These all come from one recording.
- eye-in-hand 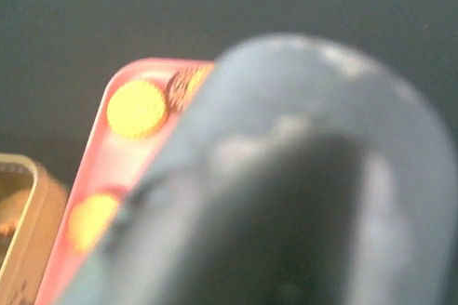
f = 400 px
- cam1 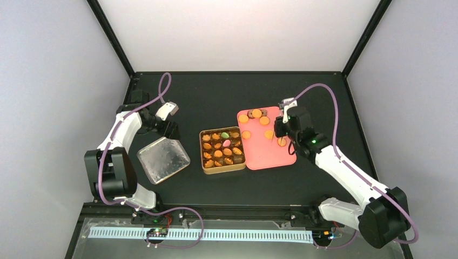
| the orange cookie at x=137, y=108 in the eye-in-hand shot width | 5 centimetres |
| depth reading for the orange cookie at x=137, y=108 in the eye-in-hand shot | 31 centimetres |
